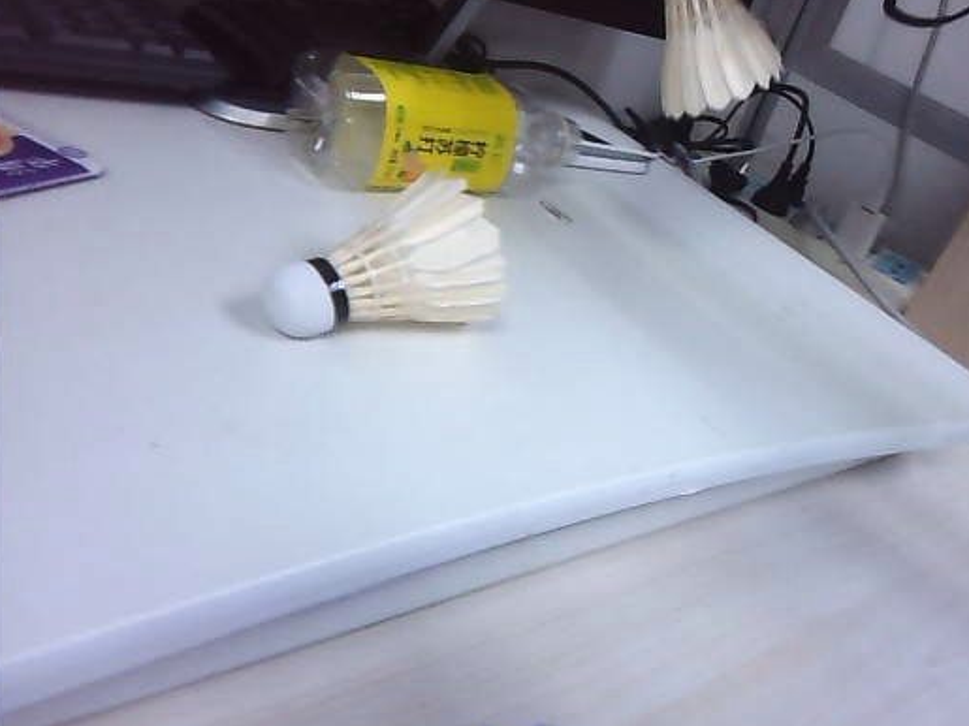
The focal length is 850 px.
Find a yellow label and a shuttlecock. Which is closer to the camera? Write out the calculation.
Yellow label: pixel (450, 121), depth ~ 44.6 cm
Shuttlecock: pixel (426, 262), depth ~ 32.5 cm
Compare the depths: 32.5 < 44.6
Answer: shuttlecock
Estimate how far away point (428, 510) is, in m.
0.268
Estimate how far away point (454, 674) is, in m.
0.293
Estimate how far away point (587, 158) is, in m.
0.617
